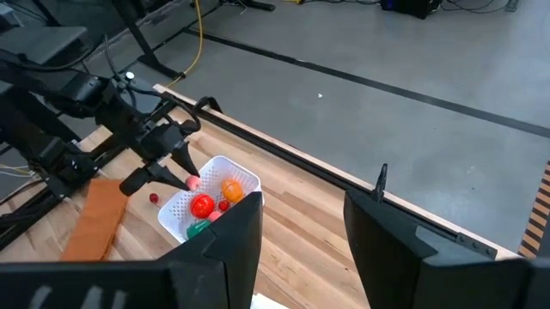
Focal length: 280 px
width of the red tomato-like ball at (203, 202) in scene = 4.9 cm.
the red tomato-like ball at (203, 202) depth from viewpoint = 62.0 cm.
